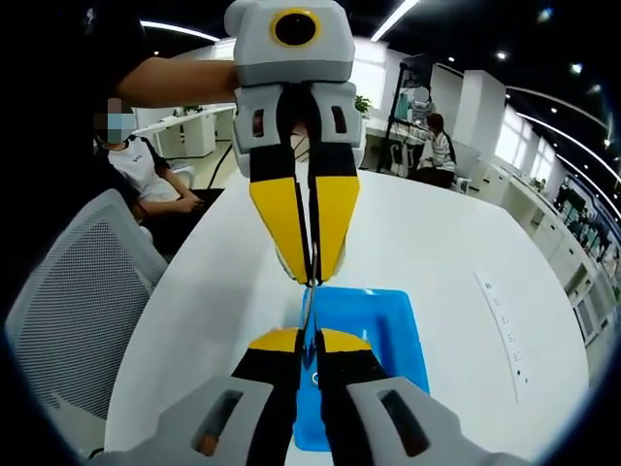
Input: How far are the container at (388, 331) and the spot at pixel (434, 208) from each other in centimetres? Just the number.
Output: 44.7
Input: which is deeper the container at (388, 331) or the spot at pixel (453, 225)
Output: spot at pixel (453, 225)
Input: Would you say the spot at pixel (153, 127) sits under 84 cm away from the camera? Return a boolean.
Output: false
